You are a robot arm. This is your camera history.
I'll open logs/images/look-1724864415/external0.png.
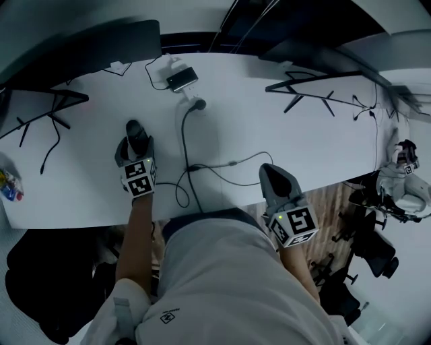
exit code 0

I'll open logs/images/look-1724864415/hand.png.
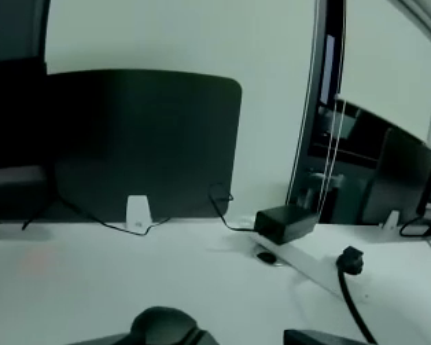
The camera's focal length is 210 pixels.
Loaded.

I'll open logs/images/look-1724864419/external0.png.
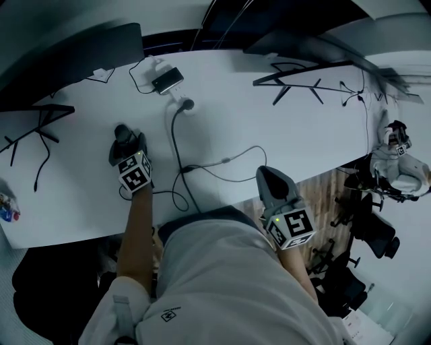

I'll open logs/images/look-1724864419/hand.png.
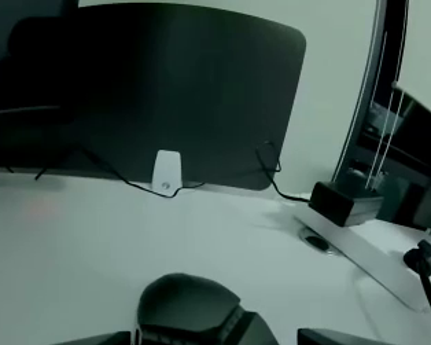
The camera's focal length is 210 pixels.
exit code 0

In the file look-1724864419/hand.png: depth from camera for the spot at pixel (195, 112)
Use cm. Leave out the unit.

28.8

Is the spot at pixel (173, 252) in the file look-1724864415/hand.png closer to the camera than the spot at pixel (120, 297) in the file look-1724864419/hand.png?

no

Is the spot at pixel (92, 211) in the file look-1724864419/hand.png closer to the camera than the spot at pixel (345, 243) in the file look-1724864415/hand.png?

yes

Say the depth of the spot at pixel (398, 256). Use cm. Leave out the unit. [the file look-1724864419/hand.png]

16.1

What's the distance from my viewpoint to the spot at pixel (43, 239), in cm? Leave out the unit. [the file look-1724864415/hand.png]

27.4

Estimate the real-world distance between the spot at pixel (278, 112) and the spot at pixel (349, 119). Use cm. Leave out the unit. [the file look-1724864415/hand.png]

34.5

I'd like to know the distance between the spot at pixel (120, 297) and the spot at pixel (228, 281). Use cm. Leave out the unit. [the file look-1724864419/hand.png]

8.3

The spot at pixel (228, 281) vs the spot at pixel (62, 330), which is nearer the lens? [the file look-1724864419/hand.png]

spot at pixel (62, 330)

